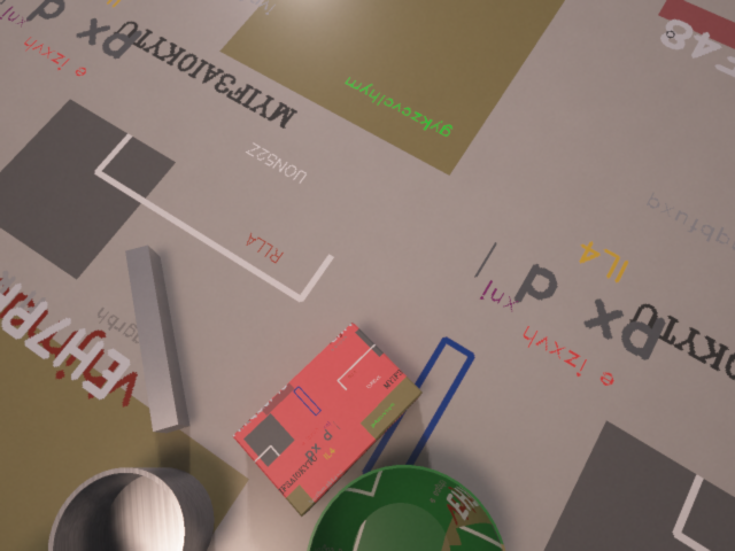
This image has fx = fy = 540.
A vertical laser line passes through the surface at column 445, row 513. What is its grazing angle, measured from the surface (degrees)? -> 38
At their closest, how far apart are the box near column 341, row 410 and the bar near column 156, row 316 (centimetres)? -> 3
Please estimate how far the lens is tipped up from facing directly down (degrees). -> 19
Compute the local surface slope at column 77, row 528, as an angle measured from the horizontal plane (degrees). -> 89
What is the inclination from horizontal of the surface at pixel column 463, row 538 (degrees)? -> 54
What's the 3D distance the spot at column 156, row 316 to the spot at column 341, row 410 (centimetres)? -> 11
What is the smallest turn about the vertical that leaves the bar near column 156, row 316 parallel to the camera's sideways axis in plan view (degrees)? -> 74
